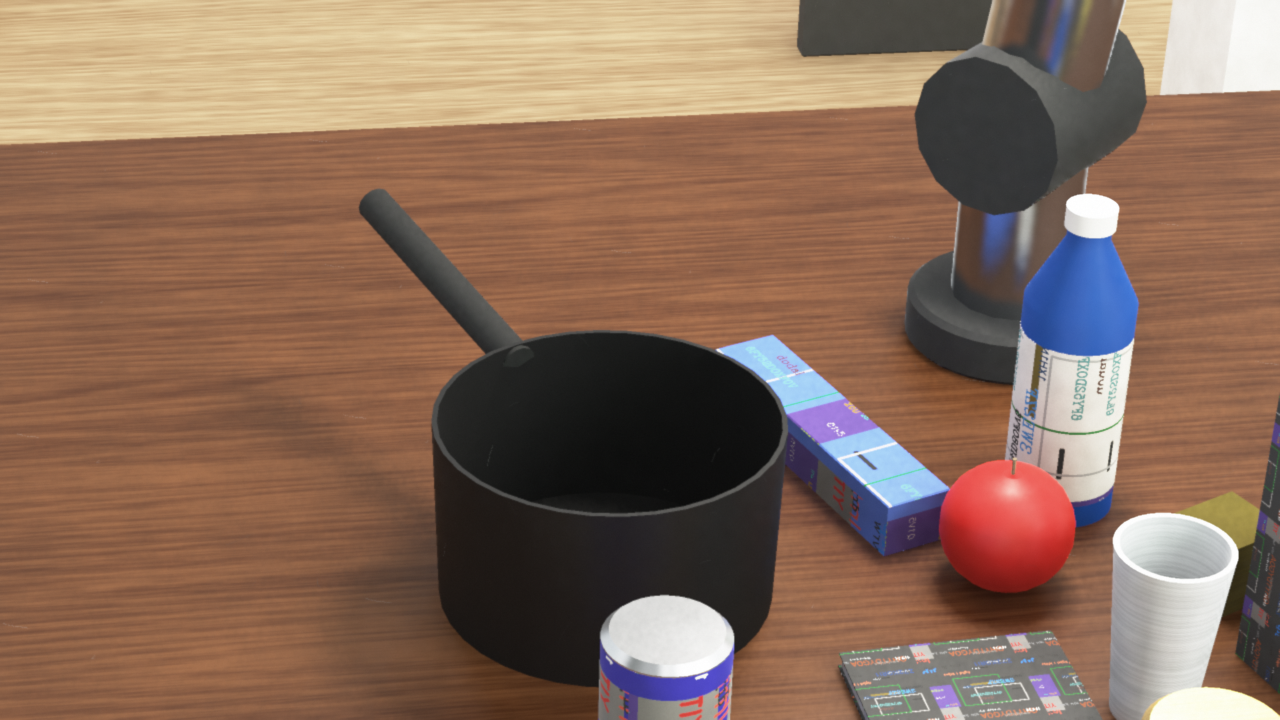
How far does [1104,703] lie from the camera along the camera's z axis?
1.491 metres

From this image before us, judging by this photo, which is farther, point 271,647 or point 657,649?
point 271,647

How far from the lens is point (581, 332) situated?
1.599 meters

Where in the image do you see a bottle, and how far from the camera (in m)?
(1075, 361), 1.583 m

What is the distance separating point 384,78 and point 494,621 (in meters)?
2.294

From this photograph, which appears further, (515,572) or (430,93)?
(430,93)

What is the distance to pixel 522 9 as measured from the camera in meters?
3.932

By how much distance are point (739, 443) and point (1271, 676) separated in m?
0.331

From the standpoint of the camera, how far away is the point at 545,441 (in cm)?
162.7

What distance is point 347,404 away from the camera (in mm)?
1743

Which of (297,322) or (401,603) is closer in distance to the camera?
(401,603)

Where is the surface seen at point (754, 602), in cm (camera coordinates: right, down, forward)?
(6.4, 13.6, 151.9)

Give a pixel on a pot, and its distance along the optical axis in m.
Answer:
[591, 457], 1.641 m

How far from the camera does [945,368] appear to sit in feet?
5.910

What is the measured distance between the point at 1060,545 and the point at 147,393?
0.599m

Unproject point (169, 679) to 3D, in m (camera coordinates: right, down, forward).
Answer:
(-0.259, 0.176, 1.486)

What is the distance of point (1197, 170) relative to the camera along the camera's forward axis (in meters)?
2.075

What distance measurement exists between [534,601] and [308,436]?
294mm

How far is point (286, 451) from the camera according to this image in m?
1.692
